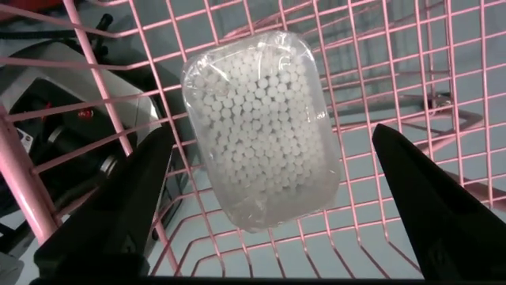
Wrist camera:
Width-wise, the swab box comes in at 0.06 m.
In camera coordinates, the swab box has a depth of 0.12 m.
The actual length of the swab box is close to 0.09 m.
